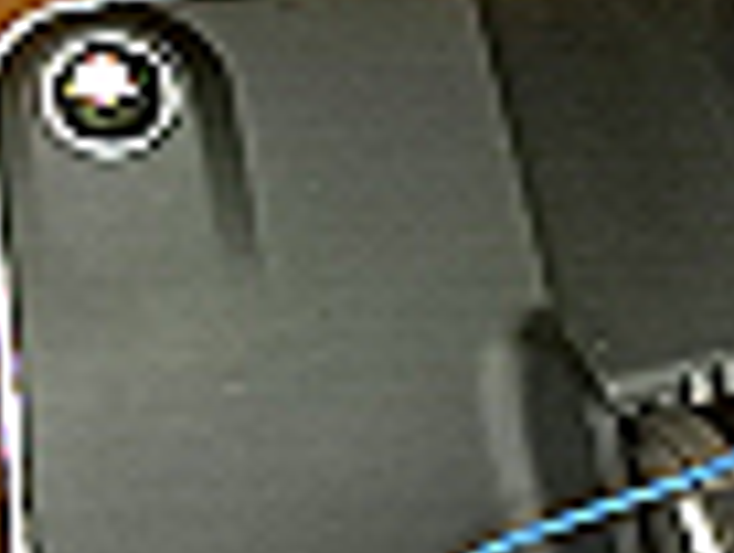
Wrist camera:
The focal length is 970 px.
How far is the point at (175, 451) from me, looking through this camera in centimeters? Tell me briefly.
The camera is separated from the point at (175, 451) by 43.4 cm.
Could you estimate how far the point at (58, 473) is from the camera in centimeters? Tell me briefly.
The estimated depth of the point at (58, 473) from the camera is 43.1 cm.
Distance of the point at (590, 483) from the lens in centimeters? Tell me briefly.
The distance from the camera to the point at (590, 483) is 40.5 cm.
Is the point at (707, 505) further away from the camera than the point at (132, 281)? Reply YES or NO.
NO.
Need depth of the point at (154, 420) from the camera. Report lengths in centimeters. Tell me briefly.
The point at (154, 420) sits 43.6 cm from the camera.
